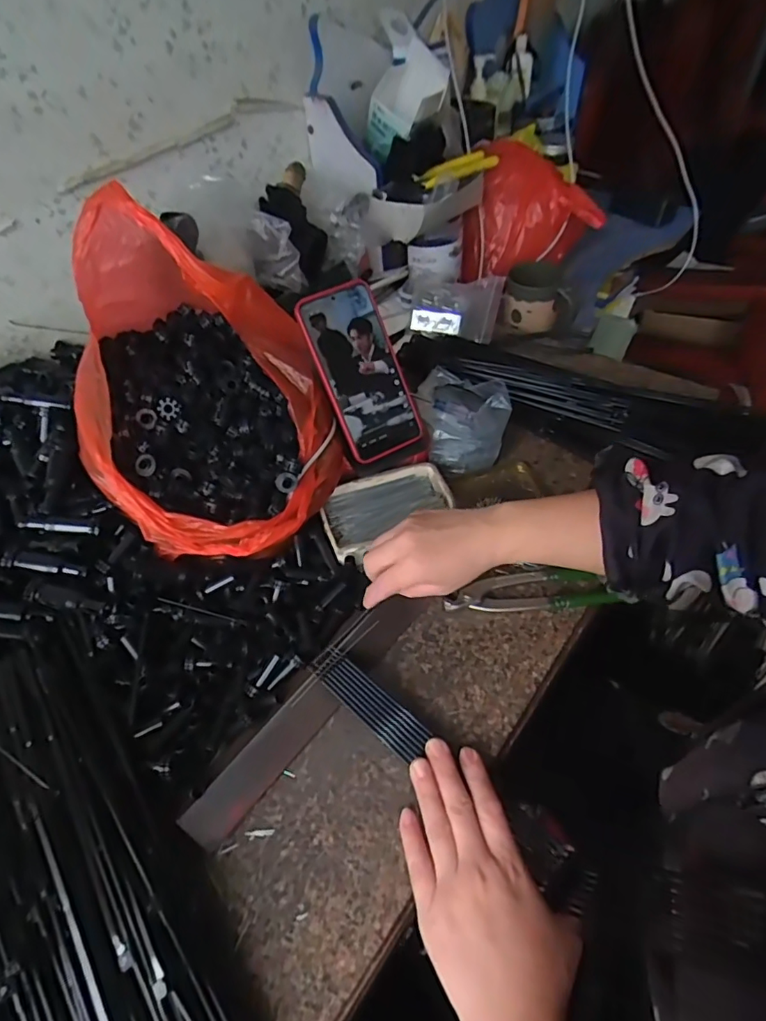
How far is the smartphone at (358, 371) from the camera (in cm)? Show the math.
Edge pixels: (327, 289), (392, 455)
True size across the line of sight ≈ 17.4 cm
Size in the image = sqrt((392 - 327)^2 + (455 - 289)^2) = 178 px
Focal length ≈ 520 px
Depth = focal length * true size / size in the image = 520 * 17.4 / 178 = 50.8 cm
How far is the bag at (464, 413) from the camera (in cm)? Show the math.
Edge pixels: (447, 369), (447, 474)
True size across the line of sight ≈ 11.9 cm
Size in the image = 474 - 369 = 105 px
Depth = focal length * true size / size in the image = 520 * 11.9 / 105 = 58.9 cm
